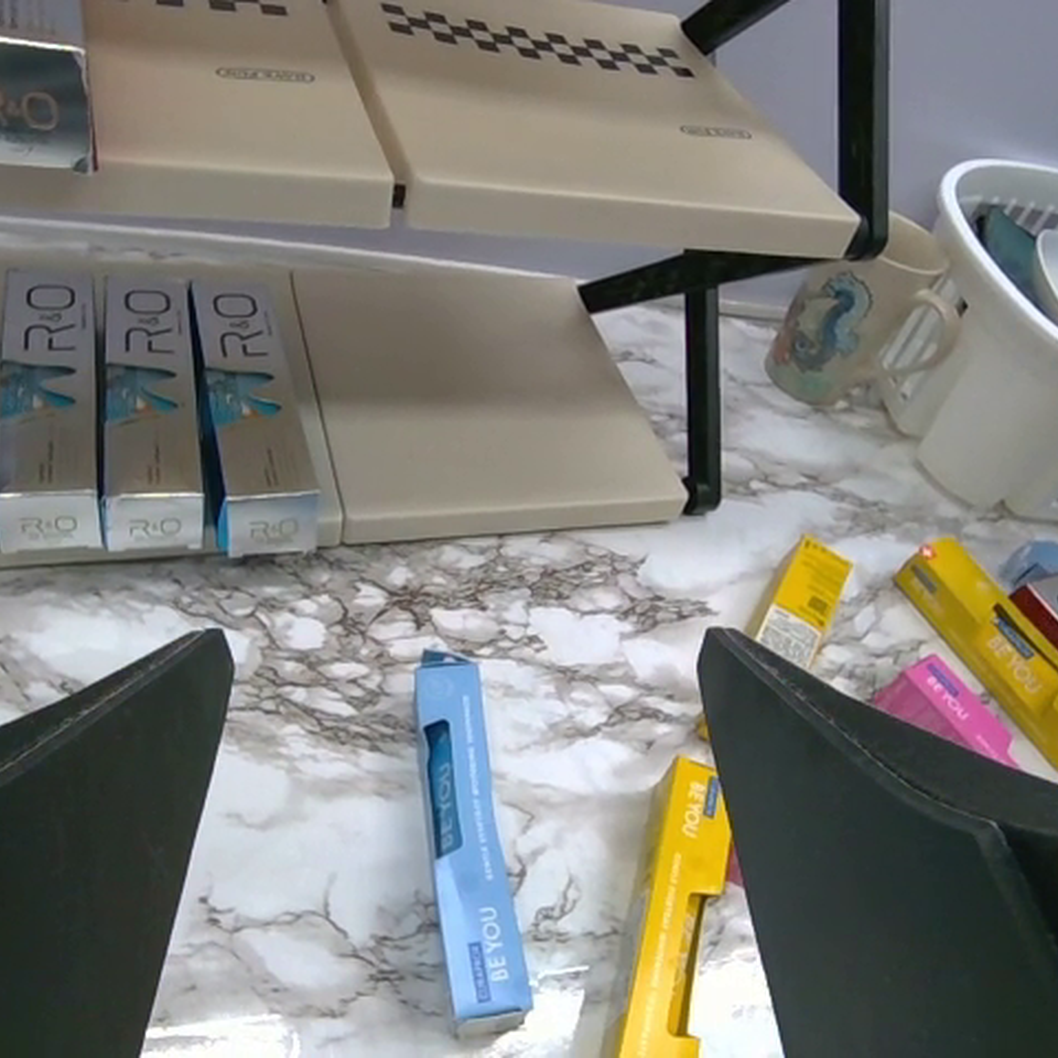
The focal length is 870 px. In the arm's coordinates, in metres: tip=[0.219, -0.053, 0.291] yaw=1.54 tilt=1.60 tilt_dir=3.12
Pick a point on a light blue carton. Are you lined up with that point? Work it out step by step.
Light blue carton: pixel (490, 981)
Spot straight below the gripper: (323, 1029)
Error right in the image ≈ 0.062 m
Error up in the image ≈ 0.012 m
Image right, in the arm's axes = (cos(yaw), sin(yaw)) = (cos(1.54), sin(1.54)) = (0.031, 1.000)
Image up, in the arm's axes = (-sin(yaw), cos(yaw)) = (-1.000, 0.031)
Move = error right × image right + error up × image up = 0.062 × (0.031, 1.000) + 0.012 × (-1.000, 0.031) = (-0.010, 0.062) m
New position = tip + move = (0.219, -0.053) + (-0.010, 0.062) = (0.209, 0.009) m
Distance to move = √((-0.010)² + 0.062²) = 0.063 m
Lined up (within 0.02 m)? 0.063 ≥ 0.02, so no
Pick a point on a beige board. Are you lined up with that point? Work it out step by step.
Beige board: pixel (479, 413)
Spot straight below the gripper: (323, 1029)
Error right in the image ≈ 0.055 m
Error up in the image ≈ 0.366 m
Image right, in the arm's axes = (cos(yaw), sin(yaw)) = (cos(1.54), sin(1.54)) = (0.031, 1.000)
Image up, in the arm's axes = (-sin(yaw), cos(yaw)) = (-1.000, 0.031)
Move = error right × image right + error up × image up = 0.055 × (0.031, 1.000) + 0.366 × (-1.000, 0.031) = (-0.364, 0.066) m
New position = tip + move = (0.219, -0.053) + (-0.364, 0.066) = (-0.145, 0.013) m
Distance to move = √((-0.364)² + 0.066²) = 0.370 m
Lined up (within 0.02 m)? 0.370 ≥ 0.02, so no
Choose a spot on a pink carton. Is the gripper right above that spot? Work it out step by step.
Pink carton: pixel (924, 695)
Spot straight below the gripper: (323, 1029)
Error right in the image ≈ 0.322 m
Error up in the image ≈ 0.180 m
Image right, in the arm's axes = (cos(yaw), sin(yaw)) = (cos(1.54), sin(1.54)) = (0.031, 1.000)
Image up, in the arm's axes = (-sin(yaw), cos(yaw)) = (-1.000, 0.031)
Move = error right × image right + error up × image up = 0.322 × (0.031, 1.000) + 0.180 × (-1.000, 0.031) = (-0.170, 0.328) m
New position = tip + move = (0.219, -0.053) + (-0.170, 0.328) = (0.049, 0.275) m
Distance to move = √((-0.170)² + 0.328²) = 0.369 m
Lined up (within 0.02 m)? 0.369 ≥ 0.02, so no
